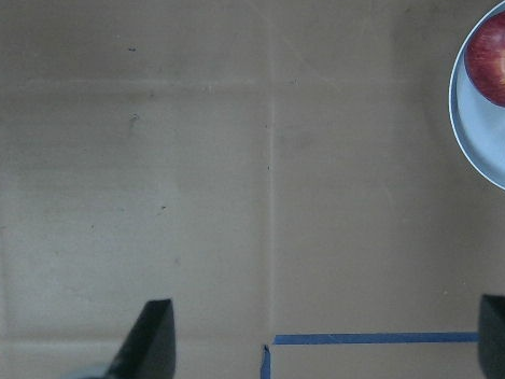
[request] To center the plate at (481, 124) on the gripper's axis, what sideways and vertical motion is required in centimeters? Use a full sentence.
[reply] Getting the TCP in line with the plate takes 15.7 cm right and 3.4 cm up.
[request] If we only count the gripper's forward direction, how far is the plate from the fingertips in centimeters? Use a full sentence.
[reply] In the pointing direction, the distance still to close between the jaws and the plate is 28.6 cm.
